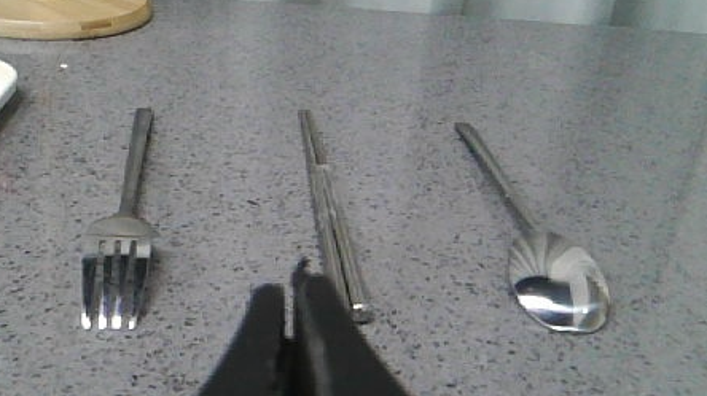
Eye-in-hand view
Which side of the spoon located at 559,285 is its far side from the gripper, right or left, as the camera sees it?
right
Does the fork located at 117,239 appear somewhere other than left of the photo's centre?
no
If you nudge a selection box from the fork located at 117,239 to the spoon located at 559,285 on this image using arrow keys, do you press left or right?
right
